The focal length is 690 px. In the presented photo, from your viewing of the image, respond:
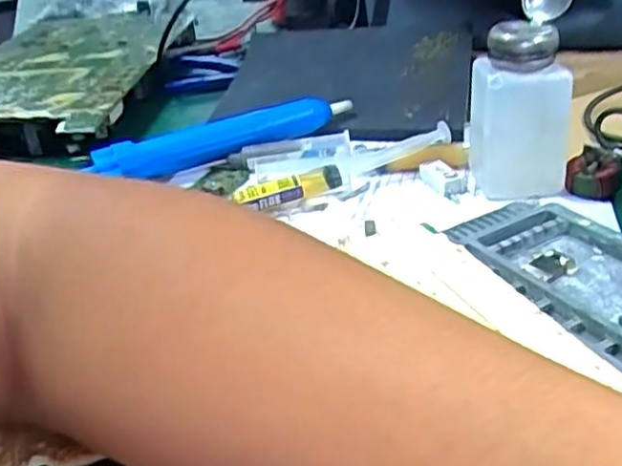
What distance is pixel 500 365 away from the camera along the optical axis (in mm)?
158

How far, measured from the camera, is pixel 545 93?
1.348ft

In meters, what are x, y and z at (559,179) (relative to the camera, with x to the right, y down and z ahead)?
(0.158, -0.034, 0.433)

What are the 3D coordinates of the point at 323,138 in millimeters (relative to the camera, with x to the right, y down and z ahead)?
(9, -70, 515)

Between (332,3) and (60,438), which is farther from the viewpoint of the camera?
(332,3)

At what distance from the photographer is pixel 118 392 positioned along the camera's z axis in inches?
7.33

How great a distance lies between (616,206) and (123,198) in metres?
0.332

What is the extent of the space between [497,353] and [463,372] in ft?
0.039

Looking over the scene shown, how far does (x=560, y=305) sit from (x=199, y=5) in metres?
0.646

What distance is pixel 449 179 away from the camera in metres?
0.452

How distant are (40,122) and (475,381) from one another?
0.488 m

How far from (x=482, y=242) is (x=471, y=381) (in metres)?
0.233

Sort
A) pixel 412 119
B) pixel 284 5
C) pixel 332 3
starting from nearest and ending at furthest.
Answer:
1. pixel 412 119
2. pixel 332 3
3. pixel 284 5

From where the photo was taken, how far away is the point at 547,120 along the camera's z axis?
419 millimetres

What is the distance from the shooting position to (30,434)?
23.0 cm

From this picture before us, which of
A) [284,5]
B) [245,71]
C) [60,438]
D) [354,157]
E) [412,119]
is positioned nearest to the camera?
[60,438]

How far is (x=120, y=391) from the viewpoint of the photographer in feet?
0.611

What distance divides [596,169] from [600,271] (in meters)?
0.093

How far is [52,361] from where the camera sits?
0.649 feet

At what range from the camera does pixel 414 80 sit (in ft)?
1.986

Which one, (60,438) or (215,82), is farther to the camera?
(215,82)

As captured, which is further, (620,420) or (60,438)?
(60,438)

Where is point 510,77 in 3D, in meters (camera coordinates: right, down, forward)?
(0.119, -0.093, 0.408)
